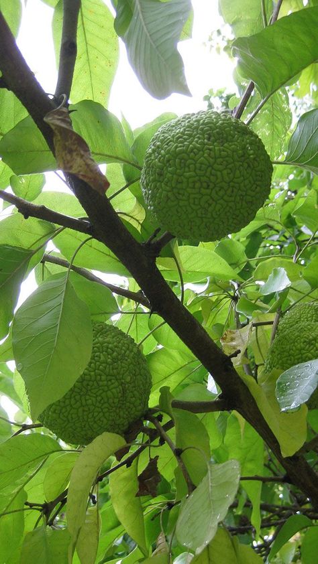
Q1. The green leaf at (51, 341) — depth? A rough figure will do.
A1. about 72 centimetres

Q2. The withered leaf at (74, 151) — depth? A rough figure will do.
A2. about 62 centimetres

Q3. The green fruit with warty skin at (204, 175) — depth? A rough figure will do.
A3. about 68 centimetres

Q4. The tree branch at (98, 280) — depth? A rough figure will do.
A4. about 86 centimetres

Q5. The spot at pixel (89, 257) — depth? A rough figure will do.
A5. about 84 centimetres

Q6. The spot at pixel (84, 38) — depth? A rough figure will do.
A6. about 91 centimetres

